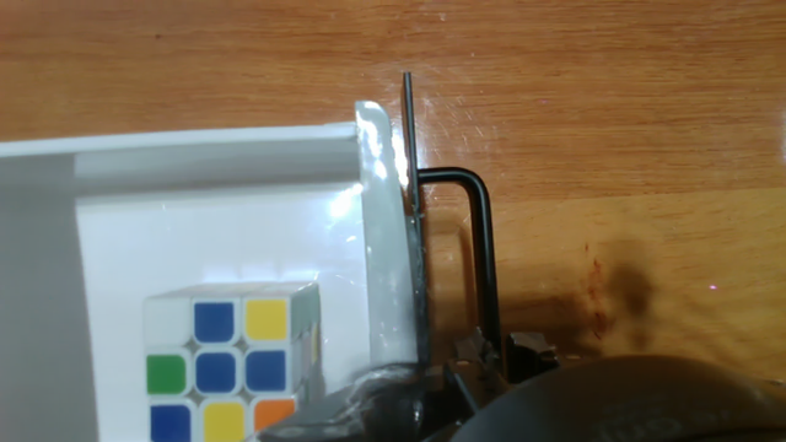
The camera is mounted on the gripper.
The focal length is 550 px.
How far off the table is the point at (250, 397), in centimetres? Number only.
15.6
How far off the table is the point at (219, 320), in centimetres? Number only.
15.6
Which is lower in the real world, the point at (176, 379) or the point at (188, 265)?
point at (188, 265)
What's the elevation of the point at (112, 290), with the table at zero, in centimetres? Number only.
9.5
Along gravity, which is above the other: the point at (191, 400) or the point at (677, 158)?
point at (191, 400)
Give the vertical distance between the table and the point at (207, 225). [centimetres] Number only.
9.2
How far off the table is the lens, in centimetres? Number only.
36.7
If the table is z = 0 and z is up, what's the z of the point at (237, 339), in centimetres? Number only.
15.6
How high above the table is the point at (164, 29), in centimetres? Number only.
0.0
